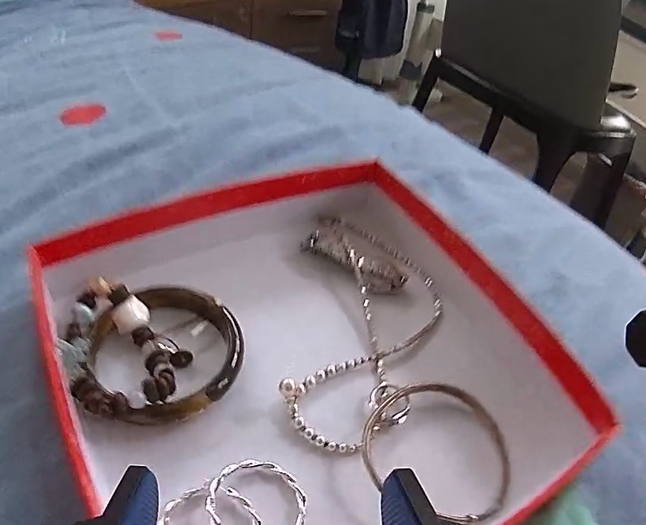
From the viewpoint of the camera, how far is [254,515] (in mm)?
163

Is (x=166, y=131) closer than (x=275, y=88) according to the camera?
Yes

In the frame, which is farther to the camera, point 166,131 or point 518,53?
point 518,53

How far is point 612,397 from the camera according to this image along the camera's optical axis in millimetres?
229

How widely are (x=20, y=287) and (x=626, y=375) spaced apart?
1.138ft

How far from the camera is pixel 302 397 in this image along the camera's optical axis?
0.208 meters

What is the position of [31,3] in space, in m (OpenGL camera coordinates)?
(-0.635, 0.645, -0.869)

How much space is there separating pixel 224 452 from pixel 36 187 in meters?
0.238

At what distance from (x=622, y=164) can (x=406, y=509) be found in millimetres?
1315

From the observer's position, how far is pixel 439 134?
1.542ft

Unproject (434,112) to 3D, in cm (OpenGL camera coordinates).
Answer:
(45.0, 61.0, -186.2)

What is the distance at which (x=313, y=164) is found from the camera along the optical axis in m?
0.347

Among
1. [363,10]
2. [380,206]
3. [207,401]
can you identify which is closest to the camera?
[207,401]

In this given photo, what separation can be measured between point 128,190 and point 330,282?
15.1 centimetres

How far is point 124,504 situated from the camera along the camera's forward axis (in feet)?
0.279

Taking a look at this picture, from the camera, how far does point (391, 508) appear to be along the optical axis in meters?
0.102

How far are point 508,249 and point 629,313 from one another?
0.100 metres

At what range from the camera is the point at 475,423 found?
211 mm

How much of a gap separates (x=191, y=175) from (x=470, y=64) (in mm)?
887

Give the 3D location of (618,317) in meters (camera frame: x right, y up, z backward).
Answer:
(0.199, -0.027, -0.282)

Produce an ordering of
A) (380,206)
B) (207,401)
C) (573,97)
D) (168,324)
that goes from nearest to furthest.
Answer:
(207,401), (168,324), (380,206), (573,97)

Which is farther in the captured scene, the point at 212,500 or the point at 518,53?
the point at 518,53

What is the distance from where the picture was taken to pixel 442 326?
0.827 ft
